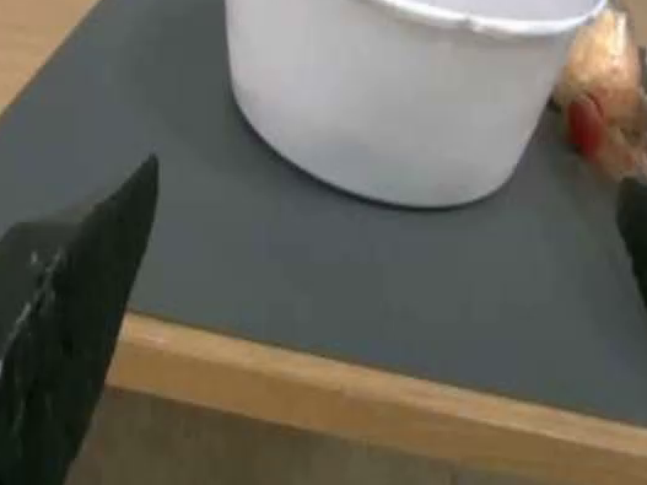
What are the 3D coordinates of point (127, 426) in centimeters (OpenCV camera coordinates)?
(-37.6, 26.2, 116.8)

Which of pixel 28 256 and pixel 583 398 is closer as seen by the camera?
pixel 28 256

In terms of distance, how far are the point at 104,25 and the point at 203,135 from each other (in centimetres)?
11.8

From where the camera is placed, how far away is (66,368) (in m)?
0.093

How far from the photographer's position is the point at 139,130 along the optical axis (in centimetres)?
32.1

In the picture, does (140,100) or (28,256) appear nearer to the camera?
(28,256)

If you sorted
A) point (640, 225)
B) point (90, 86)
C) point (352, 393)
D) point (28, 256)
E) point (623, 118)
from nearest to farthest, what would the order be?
point (28, 256)
point (640, 225)
point (352, 393)
point (90, 86)
point (623, 118)

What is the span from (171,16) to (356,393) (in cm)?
27.0

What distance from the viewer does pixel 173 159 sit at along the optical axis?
1.019 ft

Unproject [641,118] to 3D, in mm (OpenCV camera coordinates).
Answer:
(225, -66, 411)

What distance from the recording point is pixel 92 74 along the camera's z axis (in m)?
0.349

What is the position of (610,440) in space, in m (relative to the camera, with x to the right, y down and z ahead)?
(0.119, 0.061, 0.247)

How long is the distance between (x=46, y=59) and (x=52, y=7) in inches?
2.47

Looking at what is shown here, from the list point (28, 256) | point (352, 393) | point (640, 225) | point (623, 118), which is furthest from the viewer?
point (623, 118)

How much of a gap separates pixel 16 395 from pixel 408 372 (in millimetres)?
187

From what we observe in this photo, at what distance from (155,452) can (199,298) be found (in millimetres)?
971

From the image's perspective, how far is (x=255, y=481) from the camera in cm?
113.8

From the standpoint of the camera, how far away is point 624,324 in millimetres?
291

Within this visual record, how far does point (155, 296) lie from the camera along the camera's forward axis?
25.2 centimetres

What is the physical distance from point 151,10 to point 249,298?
233 millimetres

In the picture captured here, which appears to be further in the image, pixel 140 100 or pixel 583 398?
pixel 140 100

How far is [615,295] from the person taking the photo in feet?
1.000

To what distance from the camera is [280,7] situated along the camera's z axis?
27.6cm
